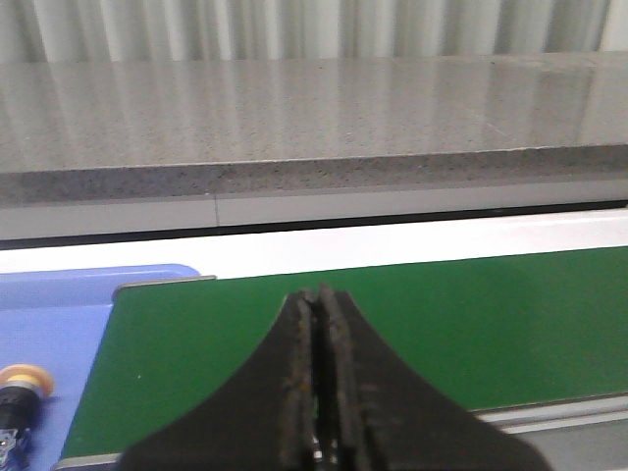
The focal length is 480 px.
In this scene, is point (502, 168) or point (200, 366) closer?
point (200, 366)

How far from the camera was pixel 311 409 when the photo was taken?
70mm

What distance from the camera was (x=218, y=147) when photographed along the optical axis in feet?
1.89

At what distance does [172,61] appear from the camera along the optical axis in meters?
1.03

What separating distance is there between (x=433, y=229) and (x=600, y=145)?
0.736 feet

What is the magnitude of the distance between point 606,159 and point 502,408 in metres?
0.45

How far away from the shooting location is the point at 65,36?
3.236 feet

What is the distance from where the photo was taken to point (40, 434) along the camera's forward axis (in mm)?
342

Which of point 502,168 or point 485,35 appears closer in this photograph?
point 502,168

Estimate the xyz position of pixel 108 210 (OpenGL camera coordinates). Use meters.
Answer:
(-0.236, 0.004, -0.552)

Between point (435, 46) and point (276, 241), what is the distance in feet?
2.48

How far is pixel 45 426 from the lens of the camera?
0.35 m

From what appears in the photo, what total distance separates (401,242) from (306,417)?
0.51 metres

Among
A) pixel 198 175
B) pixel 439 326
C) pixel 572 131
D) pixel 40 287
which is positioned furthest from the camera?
pixel 572 131

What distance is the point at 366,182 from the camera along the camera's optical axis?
57.1 cm

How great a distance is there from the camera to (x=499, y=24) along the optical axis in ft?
3.63

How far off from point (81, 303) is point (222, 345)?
207 millimetres

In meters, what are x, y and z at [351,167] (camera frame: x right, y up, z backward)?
(0.043, 0.054, -0.559)

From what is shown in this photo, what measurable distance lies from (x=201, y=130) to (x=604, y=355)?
50.4cm

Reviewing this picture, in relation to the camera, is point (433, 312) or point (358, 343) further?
point (433, 312)

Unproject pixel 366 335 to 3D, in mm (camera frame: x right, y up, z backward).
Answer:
(10, -23, -91)

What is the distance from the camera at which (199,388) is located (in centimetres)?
29.2

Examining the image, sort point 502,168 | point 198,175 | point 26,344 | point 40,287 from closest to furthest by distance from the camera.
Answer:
point 26,344, point 40,287, point 198,175, point 502,168
